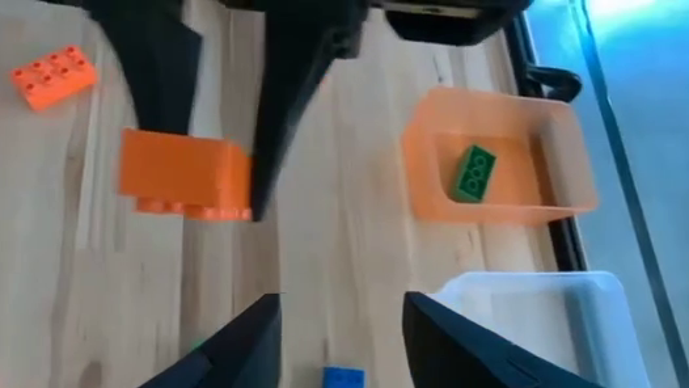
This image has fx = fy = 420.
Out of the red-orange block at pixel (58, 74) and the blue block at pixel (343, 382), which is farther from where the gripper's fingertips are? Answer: red-orange block
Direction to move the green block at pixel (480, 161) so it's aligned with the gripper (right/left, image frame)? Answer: left
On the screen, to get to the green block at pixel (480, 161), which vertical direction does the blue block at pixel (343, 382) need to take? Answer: up
